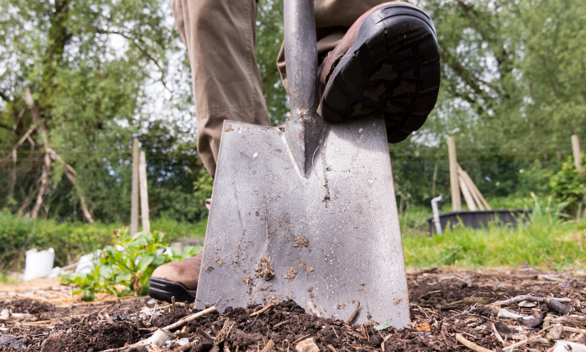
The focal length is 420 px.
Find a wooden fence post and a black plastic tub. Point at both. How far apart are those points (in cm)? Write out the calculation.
Wooden fence post: pixel (135, 189), depth ≈ 416.4 cm
Black plastic tub: pixel (479, 218), depth ≈ 424.5 cm
Offset across the image ≈ 343.6 cm
Depth offset = 424.5 - 416.4 = 8.1 cm
Distance = √(offset across the image² + depth offset²) = √(343.6² + 8.1²) = 343.7 cm
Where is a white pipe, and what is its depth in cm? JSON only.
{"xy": [436, 213], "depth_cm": 396.7}
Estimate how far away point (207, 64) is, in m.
1.598
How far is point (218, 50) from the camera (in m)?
1.618
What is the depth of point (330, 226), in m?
1.276
